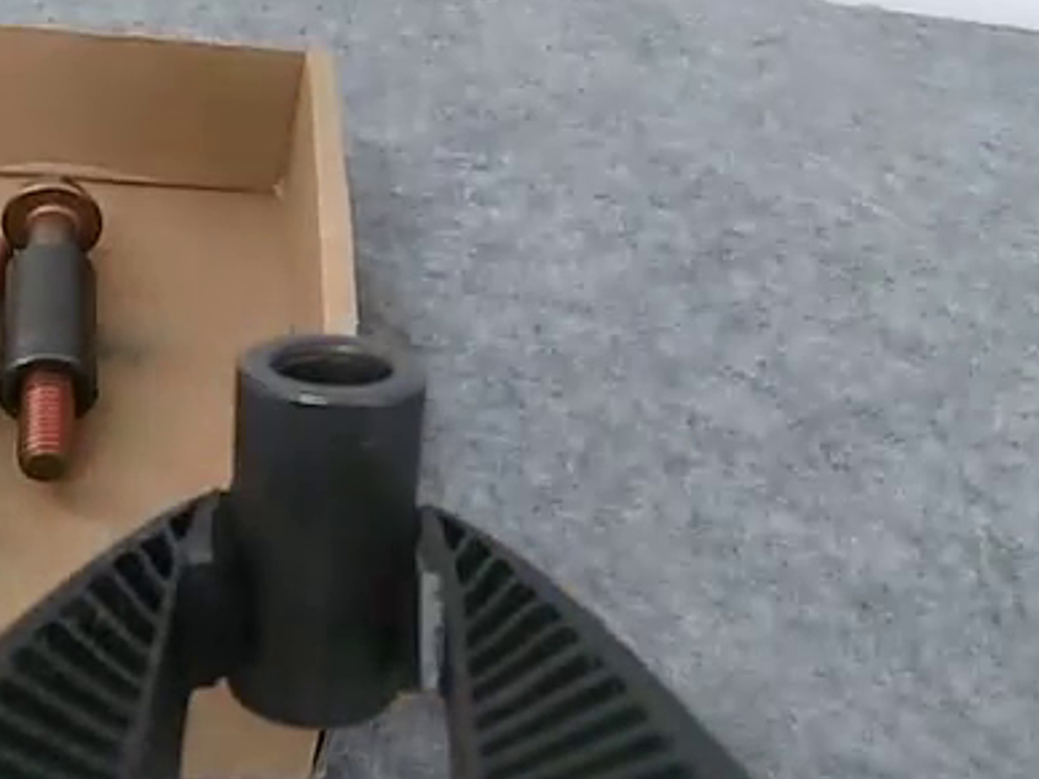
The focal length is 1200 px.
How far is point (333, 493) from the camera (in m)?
0.11
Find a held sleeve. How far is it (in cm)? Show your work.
Pixel: (322, 526)
Endpoints: (321, 726), (325, 336)
Size in pixels = √((325 − 321)² + (726 − 336)²) = 390 px
True size ≈ 3.9 cm
Distance from the camera = focal length × true size ÷ size in pixels = 1200 × 3.9 ÷ 390 = 12.0 cm
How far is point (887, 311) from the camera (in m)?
0.34
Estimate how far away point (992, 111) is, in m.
0.42
